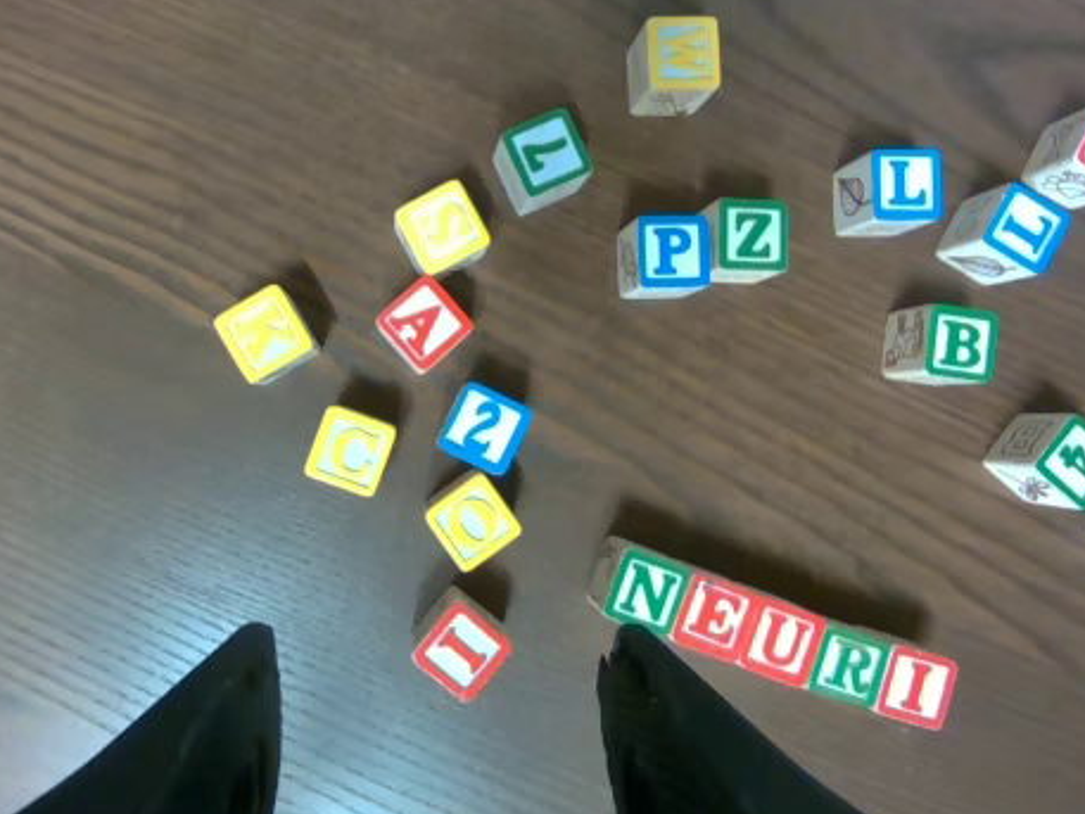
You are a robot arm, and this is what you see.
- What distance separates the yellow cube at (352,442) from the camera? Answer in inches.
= 12.2
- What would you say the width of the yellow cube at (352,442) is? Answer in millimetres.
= 29
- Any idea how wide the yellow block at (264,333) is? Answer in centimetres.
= 3.0
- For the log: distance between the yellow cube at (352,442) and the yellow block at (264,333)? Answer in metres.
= 0.056
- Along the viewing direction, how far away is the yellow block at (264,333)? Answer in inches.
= 12.1
